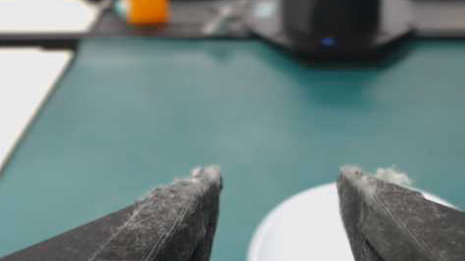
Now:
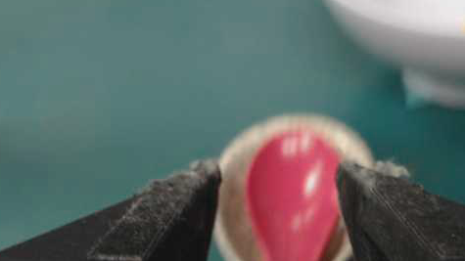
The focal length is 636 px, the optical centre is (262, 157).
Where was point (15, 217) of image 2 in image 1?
out of view
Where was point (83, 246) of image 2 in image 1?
on the gripper
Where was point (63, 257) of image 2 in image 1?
on the gripper
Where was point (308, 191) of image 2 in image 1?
out of view
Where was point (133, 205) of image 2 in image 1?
on the gripper
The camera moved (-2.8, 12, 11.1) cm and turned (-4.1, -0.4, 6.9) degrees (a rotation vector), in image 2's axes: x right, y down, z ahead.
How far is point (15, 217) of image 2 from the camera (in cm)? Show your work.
In image 1: out of view, so can't triangulate
Estimated depth ≈ 30.1 cm
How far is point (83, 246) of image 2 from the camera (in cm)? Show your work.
In image 1: it moves with the camera, so can't triangulate
Estimated depth ≈ 9.8 cm
